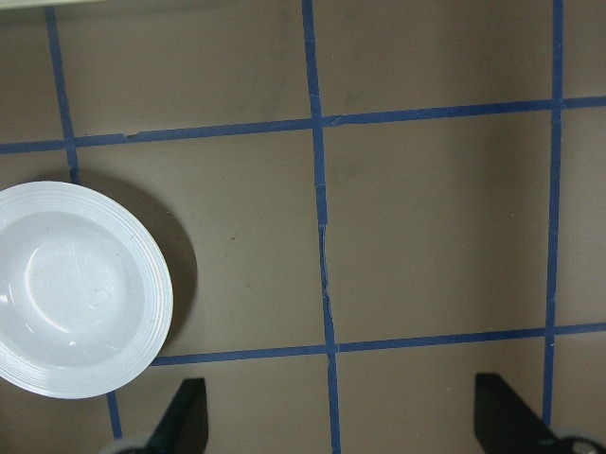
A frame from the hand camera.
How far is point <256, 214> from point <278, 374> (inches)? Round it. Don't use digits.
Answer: Seven inches
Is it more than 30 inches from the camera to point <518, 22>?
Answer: Nope
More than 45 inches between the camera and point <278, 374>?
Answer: Nope
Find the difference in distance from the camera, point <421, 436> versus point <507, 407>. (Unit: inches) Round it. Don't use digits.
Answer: Fifteen inches
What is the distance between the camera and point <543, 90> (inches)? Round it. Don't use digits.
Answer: Seventeen inches
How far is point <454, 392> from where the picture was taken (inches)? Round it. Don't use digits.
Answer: Nineteen inches
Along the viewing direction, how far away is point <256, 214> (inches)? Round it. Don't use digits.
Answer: Eighteen inches
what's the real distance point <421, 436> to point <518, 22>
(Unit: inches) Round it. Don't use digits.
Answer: Eighteen inches
